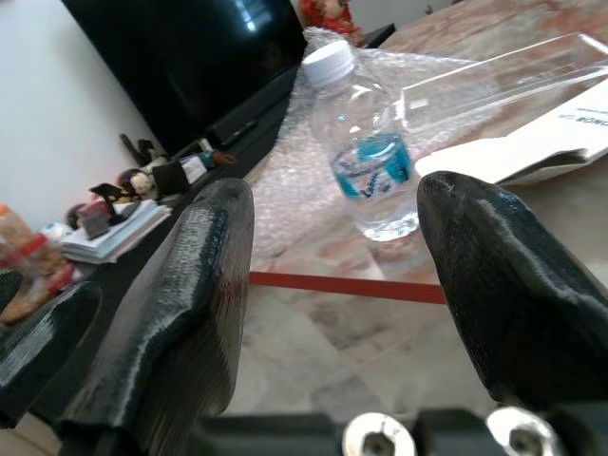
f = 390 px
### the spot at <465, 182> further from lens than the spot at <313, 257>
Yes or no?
no

